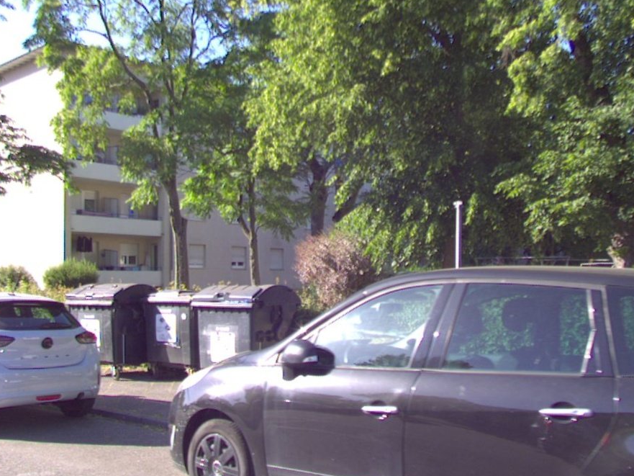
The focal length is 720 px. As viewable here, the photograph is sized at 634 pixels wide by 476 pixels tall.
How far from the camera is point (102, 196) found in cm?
3946

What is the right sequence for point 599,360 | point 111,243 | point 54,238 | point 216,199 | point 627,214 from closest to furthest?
point 599,360, point 627,214, point 216,199, point 54,238, point 111,243

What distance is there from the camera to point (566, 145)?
477 inches

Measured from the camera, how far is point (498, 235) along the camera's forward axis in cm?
1537

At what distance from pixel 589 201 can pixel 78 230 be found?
29.9m

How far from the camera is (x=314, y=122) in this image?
51.1ft

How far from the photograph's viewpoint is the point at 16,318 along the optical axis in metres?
7.64

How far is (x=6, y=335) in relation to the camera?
23.8ft

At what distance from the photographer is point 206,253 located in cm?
4255

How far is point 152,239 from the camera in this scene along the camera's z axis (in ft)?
132

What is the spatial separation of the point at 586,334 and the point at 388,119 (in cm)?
1032

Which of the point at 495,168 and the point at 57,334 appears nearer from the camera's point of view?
the point at 57,334

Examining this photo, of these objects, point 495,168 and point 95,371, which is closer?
point 95,371

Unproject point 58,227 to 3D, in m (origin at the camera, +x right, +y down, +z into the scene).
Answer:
(-13.13, -0.53, 35.99)

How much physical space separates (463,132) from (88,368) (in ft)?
30.0

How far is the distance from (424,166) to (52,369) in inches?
339

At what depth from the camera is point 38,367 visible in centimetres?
748

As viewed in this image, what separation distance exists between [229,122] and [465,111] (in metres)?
10.0

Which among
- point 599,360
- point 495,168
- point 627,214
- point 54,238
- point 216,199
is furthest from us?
point 54,238

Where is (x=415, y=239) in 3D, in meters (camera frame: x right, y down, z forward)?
(1.88, 0.03, 13.92)

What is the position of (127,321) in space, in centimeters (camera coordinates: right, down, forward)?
(-293, 125, 1094)

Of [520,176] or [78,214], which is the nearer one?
[520,176]

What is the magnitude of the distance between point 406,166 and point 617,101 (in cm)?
458
